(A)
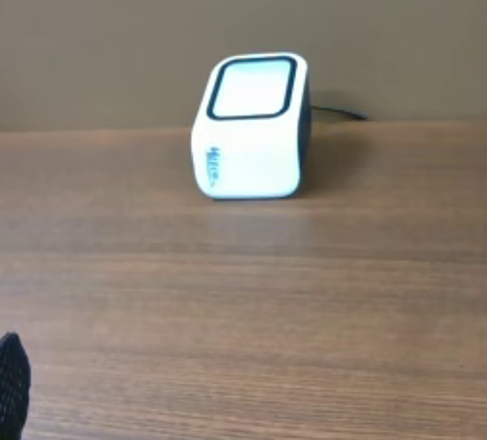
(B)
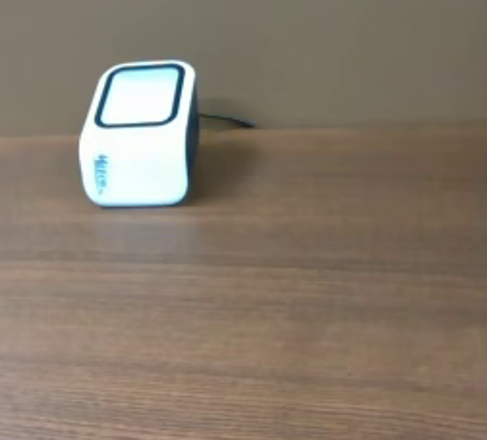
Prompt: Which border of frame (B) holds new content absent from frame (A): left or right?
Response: Right.

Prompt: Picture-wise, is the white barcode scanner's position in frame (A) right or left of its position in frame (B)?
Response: Right.

